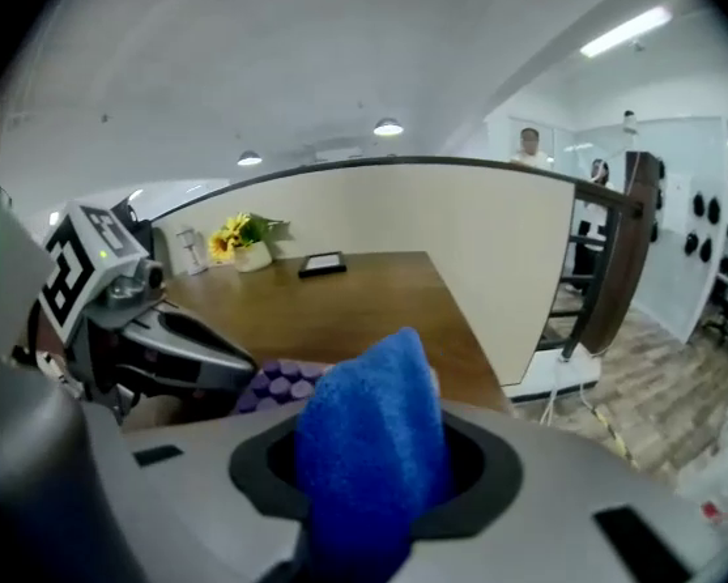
In camera coordinates, the calculator seen at (281, 381) has a depth of 14.8 cm.
From the lens, the cloth seen at (365, 442) is about 6.4 cm away.
Seen from the camera, of pixel (416, 425) and pixel (238, 194) the further one is pixel (238, 194).
